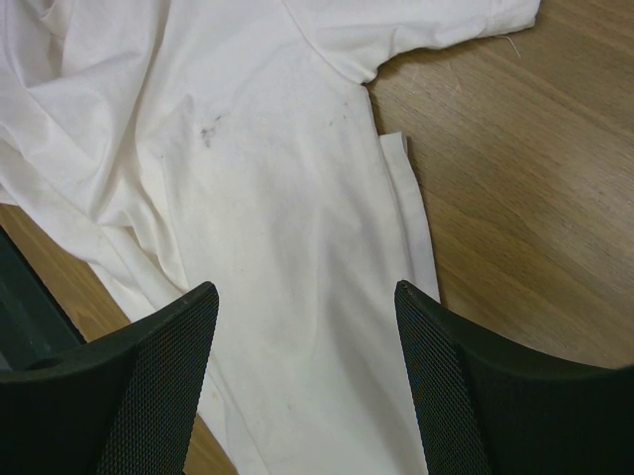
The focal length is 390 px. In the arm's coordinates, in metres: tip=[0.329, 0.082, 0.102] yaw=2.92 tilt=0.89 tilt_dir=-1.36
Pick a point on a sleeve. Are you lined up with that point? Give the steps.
Sleeve: at (358, 35)
Spot straight below the gripper: (370, 263)
Gap right in the image ≈ -0.008 m
Gap up in the image ≈ 0.125 m
Image right, in the arm's axes = (cos(yaw), sin(yaw)) = (cos(2.92), sin(2.92)) = (-0.976, 0.220)
Image up, in the arm's axes = (-sin(yaw), cos(yaw)) = (-0.220, -0.976)
Move = gap right · image right + gap up · image up = -0.008 · (-0.976, 0.220) + 0.125 · (-0.220, -0.976) = (-0.020, -0.124) m
Target = tip + move = (0.329, 0.082) + (-0.020, -0.124) = (0.309, -0.042) m
Length of the move = √((-0.020)² + (-0.124)²) = 0.126 m
Lined up (within 0.02 m)? 0.126 ≥ 0.02, so no
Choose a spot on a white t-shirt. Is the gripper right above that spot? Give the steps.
White t-shirt: at (190, 142)
Spot straight below the gripper: (370, 263)
Gap right in the image ≈ -0.118 m
Gap up in the image ≈ 0.074 m
Image right, in the arm's axes = (cos(yaw), sin(yaw)) = (cos(2.92), sin(2.92)) = (-0.976, 0.220)
Image up, in the arm's axes = (-sin(yaw), cos(yaw)) = (-0.220, -0.976)
Move = gap right · image right + gap up · image up = -0.118 · (-0.976, 0.220) + 0.074 · (-0.220, -0.976) = (0.099, -0.098) m
Target = tip + move = (0.329, 0.082) + (0.099, -0.098) = (0.428, -0.016) m
Length of the move = √(0.099² + (-0.098)²) = 0.139 m
Lined up (within 0.02 m)? 0.139 ≥ 0.02, so no
